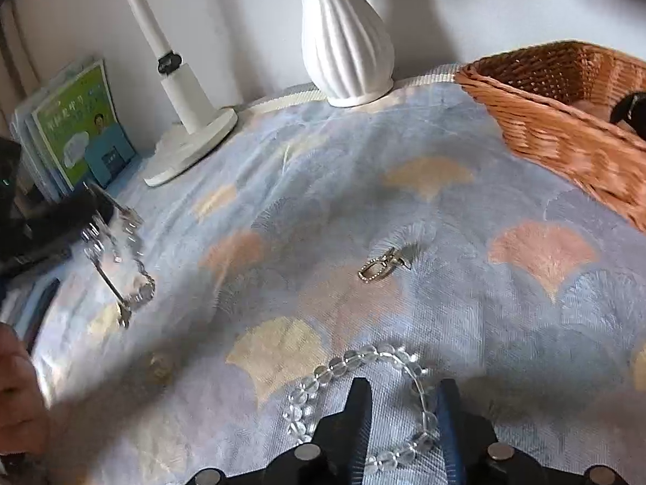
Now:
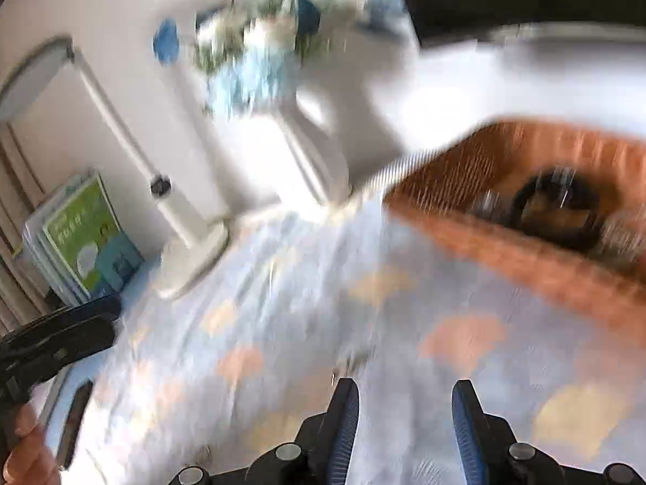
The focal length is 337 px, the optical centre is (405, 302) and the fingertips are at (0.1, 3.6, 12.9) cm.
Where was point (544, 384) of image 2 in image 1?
[642, 321]
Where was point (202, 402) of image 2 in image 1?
[177, 297]
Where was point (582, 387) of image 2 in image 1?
out of view
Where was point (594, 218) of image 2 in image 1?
out of view
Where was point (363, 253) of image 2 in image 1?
[407, 140]
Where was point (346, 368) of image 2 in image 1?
[383, 265]
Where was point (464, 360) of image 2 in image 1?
[547, 273]
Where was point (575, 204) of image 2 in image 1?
out of view
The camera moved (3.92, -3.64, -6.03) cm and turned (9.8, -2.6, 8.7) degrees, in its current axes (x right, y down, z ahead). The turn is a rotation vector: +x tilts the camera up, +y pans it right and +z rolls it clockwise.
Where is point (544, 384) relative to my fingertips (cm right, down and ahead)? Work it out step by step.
Same point in image 1: (642, 321)
Lens distortion: too large to triangulate
Estimated depth ≈ 18.7 cm
Right of the camera ≈ 8.4 cm
Down from the camera ≈ 5.0 cm
From the fingertips = (right, down, depth) - fingertips = (8.4, 5.0, 18.7) - (0.1, 3.6, 12.9) = (8.3, 1.4, 5.8) cm
If I closed now, would that point be between the fingertips? no
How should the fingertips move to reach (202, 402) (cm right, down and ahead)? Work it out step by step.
Same point in image 1: (177, 297)
Lens distortion: too large to triangulate
Estimated depth ≈ 26.1 cm
Right of the camera ≈ -18.8 cm
Down from the camera ≈ 9.3 cm
From the fingertips = (right, down, depth) - fingertips = (-18.8, 9.3, 26.1) - (0.1, 3.6, 12.9) = (-18.9, 5.7, 13.2) cm
If I closed now, would that point be between the fingertips? no
